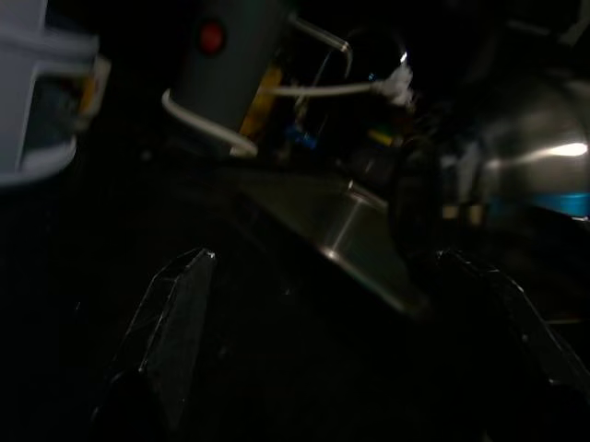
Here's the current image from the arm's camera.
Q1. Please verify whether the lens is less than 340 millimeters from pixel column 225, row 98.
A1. no

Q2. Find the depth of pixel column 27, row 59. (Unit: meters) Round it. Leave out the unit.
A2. 0.23

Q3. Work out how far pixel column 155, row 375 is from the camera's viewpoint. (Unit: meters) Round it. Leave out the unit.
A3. 0.07

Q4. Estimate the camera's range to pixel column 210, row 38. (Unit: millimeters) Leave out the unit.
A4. 517

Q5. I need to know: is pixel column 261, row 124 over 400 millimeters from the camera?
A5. yes

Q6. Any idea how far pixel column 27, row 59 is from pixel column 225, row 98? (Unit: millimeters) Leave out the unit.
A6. 345

